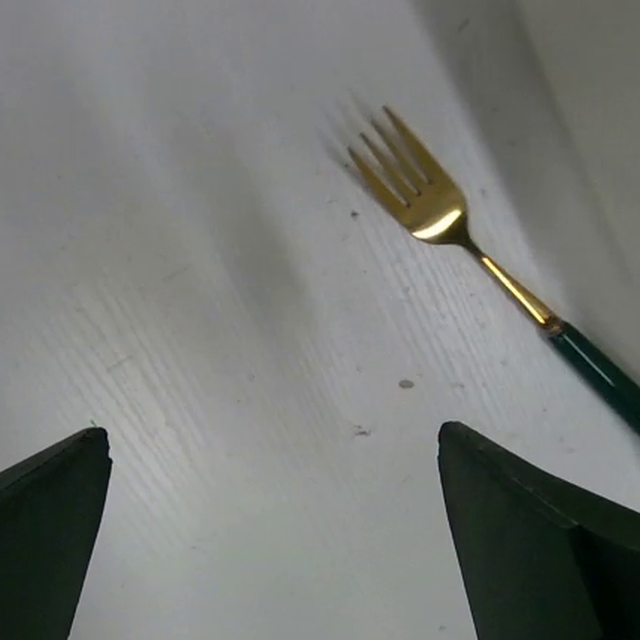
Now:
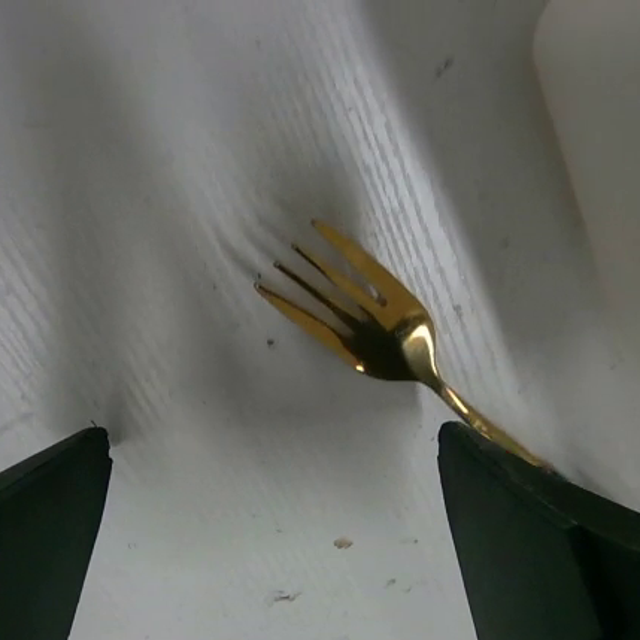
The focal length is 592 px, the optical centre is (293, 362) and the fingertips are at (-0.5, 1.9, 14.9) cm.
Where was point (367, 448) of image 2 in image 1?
[424, 300]
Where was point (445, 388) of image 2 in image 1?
[479, 254]
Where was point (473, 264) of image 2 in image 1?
[490, 157]
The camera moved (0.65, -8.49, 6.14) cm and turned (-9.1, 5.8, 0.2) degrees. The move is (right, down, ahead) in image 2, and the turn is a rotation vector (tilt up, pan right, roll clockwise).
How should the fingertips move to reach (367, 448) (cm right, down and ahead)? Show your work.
Same point in image 1: (424, 300)
Lens distortion: small
Corrected for the turn = (424, 300) rotated by (9.1, -5.8, -0.2) degrees = (365, 204)
Shift in y = 204 - 448 = -244 px
Pixels from centre = 204 - 362 = -158 px
Depth = (focal length × move down - pixels from centre × move ahead) / shift = (592 × (-8.49) - (-158) × 6.14) / (-244) = (-5026.08 - (-970.12)) / (-244) = -4055.96 / (-244) = 16.6 cm
Right of the camera = (x - centre x) × depth / focal length = (367 - 293) × 16.6 / 592 = 2.1 cm
Down from the camera = (y - centre y) × depth / focal length = (448 - 362) × 16.6 / 592 = 2.4 cm
From the fingertips = (right, down, depth) - fingertips = (2.1, 2.4, 16.6) - (-0.5, 1.9, 14.9) = (2.6, 0.5, 1.7) cm
If I closed now, would that point be between the fingertips? maybe
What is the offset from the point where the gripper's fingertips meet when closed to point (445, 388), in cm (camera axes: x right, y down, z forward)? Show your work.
Same point in image 1: (479, 254)
Lens distortion: small
Corrected for the turn = (479, 254) rotated by (9.1, -5.8, -0.2) degrees = (421, 157)
Shift in y = 157 - 388 = -231 px
Pixels from centre = 157 - 362 = -205 px
Depth = (focal length × move down - pixels from centre × move ahead) / shift = (592 × (-8.49) - (-205) × 6.14) / (-231) = (-5026.08 - (-1258.7)) / (-231) = -3767.38 / (-231) = 16.3 cm
Right of the camera = (x - centre x) × depth / focal length = (445 - 293) × 16.3 / 592 = 4.2 cm
Down from the camera = (y - centre y) × depth / focal length = (388 - 362) × 16.3 / 592 = 0.7 cm
From the fingertips = (right, down, depth) - fingertips = (4.2, 0.7, 16.3) - (-0.5, 1.9, 14.9) = (4.7, -1.2, 1.4) cm
If I closed now, would that point be between the fingertips? no
